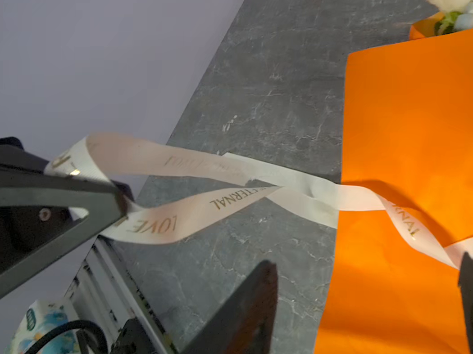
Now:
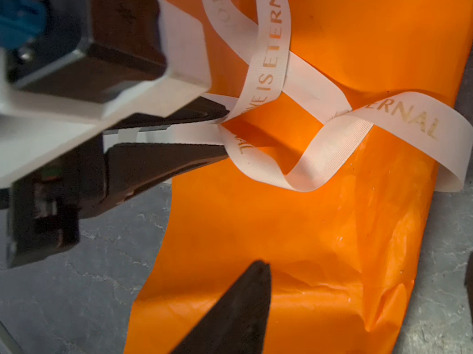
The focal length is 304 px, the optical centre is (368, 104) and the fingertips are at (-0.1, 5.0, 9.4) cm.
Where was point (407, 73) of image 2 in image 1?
out of view
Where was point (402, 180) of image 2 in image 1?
out of view
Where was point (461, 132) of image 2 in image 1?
out of view
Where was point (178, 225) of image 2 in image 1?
[343, 269]
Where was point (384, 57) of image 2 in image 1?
out of view
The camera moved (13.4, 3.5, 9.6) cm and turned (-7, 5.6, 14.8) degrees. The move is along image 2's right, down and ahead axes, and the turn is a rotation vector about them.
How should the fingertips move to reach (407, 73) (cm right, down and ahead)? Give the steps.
In image 1: out of view, so can't triangulate
Depth by eye ≈ 16.5 cm
Right of the camera ≈ 2.2 cm
Down from the camera ≈ -1.5 cm
Offset = (right, down, depth) − fingertips = (2.2, -1.5, 16.5) − (-0.1, 5.0, 9.4) = (2.3, -6.5, 7.1) cm
Would the fingertips close on that exact spot? no
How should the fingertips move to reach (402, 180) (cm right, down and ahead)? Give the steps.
In image 1: out of view, so can't triangulate
Depth by eye ≈ 16.4 cm
Right of the camera ≈ 1.9 cm
Down from the camera ≈ 3.9 cm
Offset = (right, down, depth) − fingertips = (1.9, 3.9, 16.4) − (-0.1, 5.0, 9.4) = (2.0, -1.1, 7.0) cm
Would the fingertips close on that exact spot? no
